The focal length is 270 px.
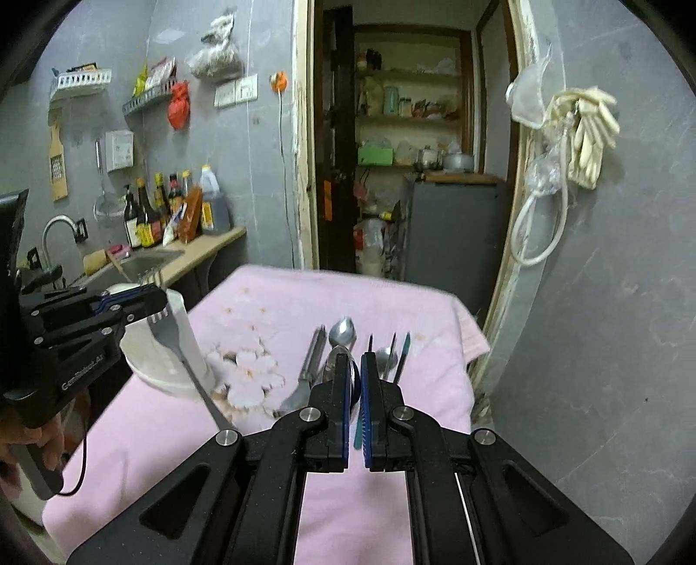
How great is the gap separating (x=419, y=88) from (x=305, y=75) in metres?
1.433

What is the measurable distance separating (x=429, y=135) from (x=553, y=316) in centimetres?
164.7

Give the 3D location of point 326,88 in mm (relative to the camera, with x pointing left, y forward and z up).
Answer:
(136, 1206, 1184)

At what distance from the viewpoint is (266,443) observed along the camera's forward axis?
0.068m

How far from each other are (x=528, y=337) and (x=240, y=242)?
1.106 m

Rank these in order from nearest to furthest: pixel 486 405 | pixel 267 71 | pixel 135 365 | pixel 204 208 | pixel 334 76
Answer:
pixel 135 365, pixel 267 71, pixel 204 208, pixel 486 405, pixel 334 76

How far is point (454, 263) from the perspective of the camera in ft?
3.860

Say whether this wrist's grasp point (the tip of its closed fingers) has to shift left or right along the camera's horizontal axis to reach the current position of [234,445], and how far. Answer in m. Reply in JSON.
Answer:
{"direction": "left", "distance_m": 0.033}

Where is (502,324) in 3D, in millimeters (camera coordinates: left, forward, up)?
(-567, 878, -114)

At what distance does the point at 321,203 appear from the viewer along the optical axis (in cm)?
90.2

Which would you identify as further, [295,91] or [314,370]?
[295,91]

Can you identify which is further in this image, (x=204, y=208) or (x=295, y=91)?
(x=204, y=208)

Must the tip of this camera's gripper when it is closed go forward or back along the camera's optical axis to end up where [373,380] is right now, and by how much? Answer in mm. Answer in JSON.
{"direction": "back", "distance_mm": 31}

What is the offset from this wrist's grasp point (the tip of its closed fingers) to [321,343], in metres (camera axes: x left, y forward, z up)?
(0.042, 0.255, -0.036)

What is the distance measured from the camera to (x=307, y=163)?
2.481ft

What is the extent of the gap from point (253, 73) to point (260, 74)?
0.028 meters

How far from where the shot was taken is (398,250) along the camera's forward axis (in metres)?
1.611

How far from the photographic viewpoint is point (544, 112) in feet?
1.474

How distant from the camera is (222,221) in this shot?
809mm

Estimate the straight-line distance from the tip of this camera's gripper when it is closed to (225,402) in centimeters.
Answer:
24.3

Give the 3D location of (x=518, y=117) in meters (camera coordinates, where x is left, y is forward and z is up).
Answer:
(-0.460, 0.499, 0.481)

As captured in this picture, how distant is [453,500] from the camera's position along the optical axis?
44 mm

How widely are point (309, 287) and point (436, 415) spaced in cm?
32.8

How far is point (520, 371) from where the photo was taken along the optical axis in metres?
0.820

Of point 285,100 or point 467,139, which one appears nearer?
point 285,100

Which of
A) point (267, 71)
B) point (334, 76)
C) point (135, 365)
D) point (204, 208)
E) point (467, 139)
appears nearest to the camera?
point (135, 365)

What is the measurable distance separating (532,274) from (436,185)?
53.6 centimetres
